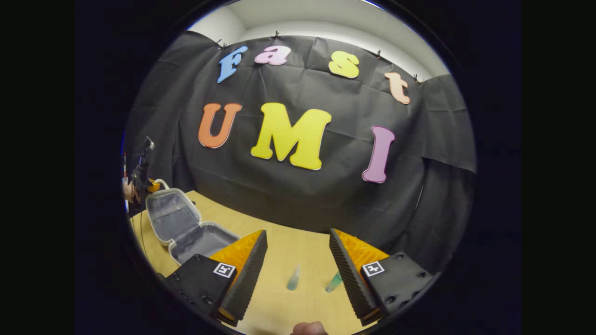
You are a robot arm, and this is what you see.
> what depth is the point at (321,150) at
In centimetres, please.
68.2 centimetres
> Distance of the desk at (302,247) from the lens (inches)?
23.5 inches
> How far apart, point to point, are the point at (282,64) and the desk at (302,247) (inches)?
44.2 inches
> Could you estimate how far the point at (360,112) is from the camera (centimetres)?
65.7 centimetres
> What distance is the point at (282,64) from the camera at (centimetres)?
63.6 centimetres
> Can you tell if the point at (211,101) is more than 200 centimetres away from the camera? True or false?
false
